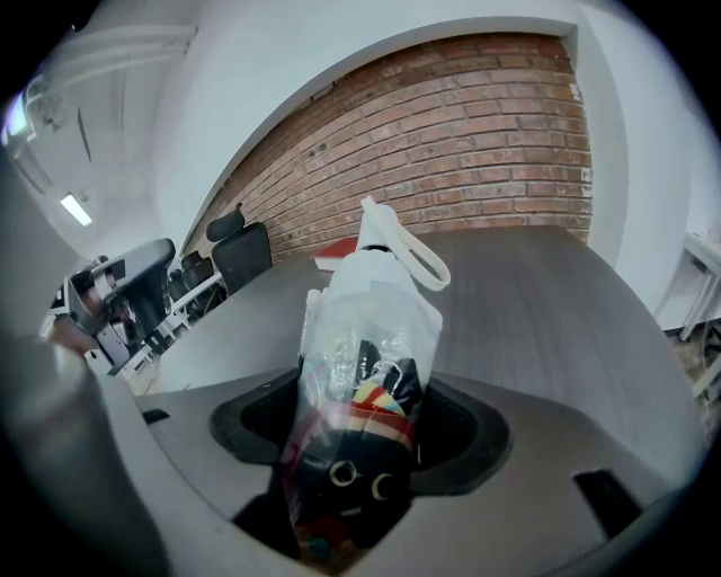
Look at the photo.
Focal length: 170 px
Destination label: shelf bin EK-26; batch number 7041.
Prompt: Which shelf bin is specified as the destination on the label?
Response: The specified destination is shelf bin EK-26.

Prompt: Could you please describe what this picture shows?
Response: A wide-angle view shows an object with a white strap and a black cartoon face, in clear plastic wrapping, at a gripper over a grey table, with a brick wall and office chairs beyond.

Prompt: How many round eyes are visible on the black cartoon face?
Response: Two eyes.

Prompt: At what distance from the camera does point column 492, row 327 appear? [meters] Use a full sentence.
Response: From the lens, point column 492, row 327 is about 0.188 metres away.

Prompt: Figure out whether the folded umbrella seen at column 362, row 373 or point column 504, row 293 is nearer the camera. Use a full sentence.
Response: Between point column 504, row 293 and the folded umbrella seen at column 362, row 373, the one that comes first in depth is the folded umbrella seen at column 362, row 373.

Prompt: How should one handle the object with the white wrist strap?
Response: It should be gripped gently around its middle so that the clear plastic wrapping does not tear.

